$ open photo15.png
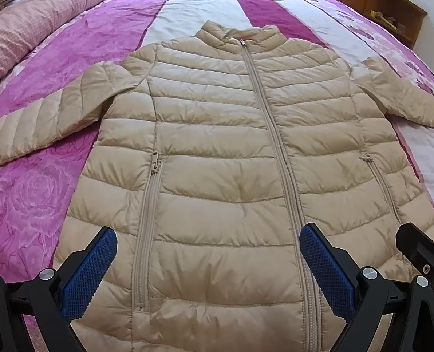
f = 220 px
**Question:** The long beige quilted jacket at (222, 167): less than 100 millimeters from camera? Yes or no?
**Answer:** No

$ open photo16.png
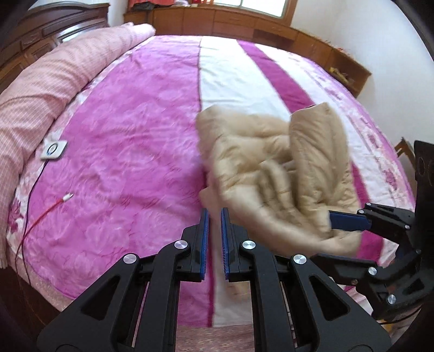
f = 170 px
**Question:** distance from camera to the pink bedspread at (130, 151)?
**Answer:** 315 millimeters

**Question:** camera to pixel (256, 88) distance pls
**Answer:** 529 millimeters

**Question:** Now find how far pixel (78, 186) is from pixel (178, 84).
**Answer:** 422 millimeters

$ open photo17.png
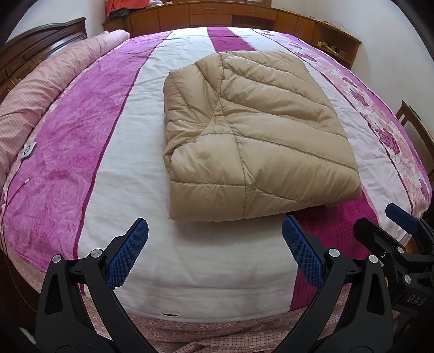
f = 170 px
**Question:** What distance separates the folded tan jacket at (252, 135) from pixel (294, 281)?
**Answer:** 180 millimeters

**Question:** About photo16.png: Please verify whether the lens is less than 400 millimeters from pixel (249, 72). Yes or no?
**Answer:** No

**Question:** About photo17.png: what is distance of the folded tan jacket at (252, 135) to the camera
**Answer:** 155 millimeters

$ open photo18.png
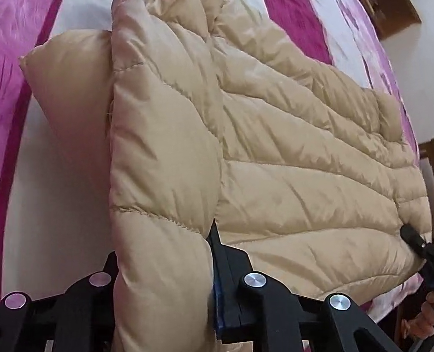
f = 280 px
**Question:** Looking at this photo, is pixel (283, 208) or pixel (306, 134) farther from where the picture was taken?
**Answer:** Pixel (306, 134)

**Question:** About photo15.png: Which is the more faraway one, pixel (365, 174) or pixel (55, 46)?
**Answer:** Pixel (55, 46)

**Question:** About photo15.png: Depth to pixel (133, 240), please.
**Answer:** 170 millimeters

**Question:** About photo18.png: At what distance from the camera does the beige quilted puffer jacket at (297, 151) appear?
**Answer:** 187 millimeters

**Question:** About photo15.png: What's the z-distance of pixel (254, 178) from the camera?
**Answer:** 209 millimeters

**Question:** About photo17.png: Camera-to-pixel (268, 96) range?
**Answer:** 173 millimeters

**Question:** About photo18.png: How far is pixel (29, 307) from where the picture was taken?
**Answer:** 59 millimeters

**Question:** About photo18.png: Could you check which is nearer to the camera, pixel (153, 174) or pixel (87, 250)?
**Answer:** Pixel (153, 174)

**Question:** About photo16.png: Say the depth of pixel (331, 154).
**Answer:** 149 millimeters

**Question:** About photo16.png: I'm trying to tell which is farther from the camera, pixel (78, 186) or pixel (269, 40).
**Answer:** Pixel (269, 40)

